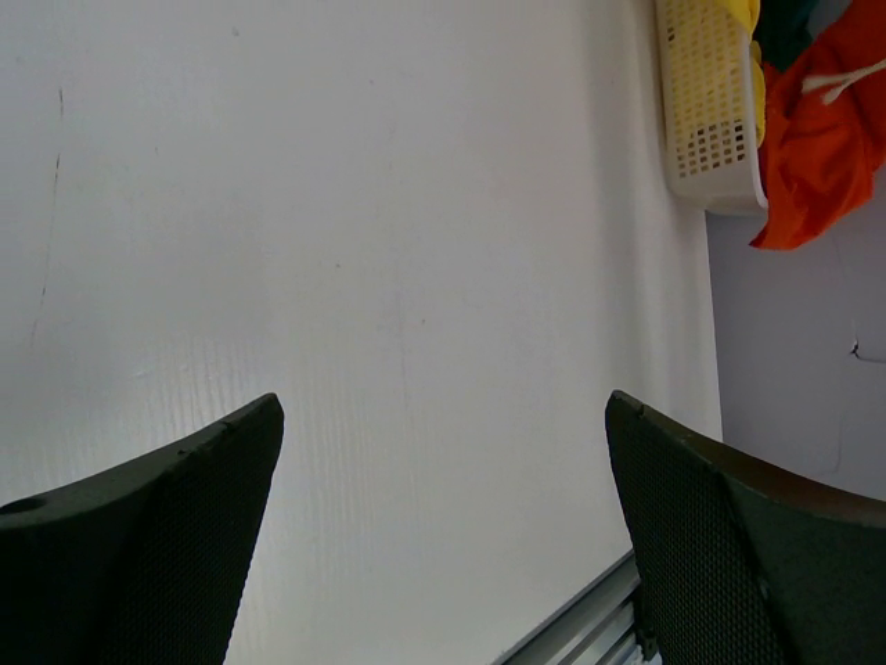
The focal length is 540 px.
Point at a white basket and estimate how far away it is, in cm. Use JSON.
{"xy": [702, 42], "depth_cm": 61.3}
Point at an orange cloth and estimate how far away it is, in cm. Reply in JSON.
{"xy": [823, 151], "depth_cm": 60.6}
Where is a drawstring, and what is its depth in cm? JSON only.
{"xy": [813, 83], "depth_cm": 61.9}
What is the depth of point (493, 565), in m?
0.362
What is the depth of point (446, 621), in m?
0.325
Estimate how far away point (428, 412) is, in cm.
32.3
